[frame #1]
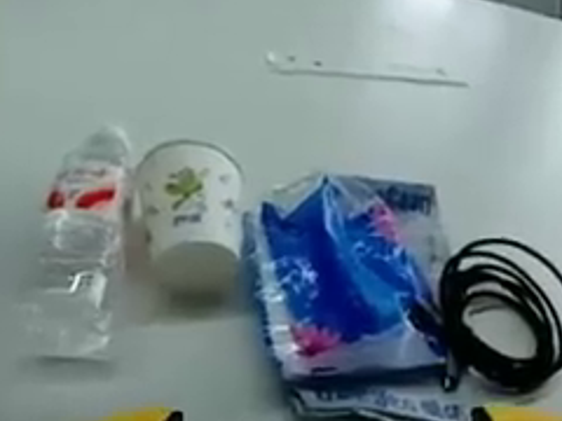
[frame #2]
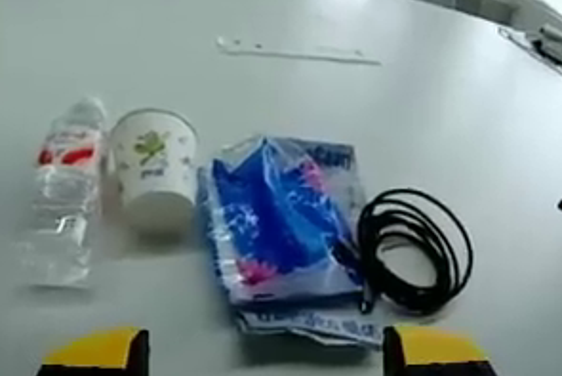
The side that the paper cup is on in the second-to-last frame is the left.
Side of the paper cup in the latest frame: left.
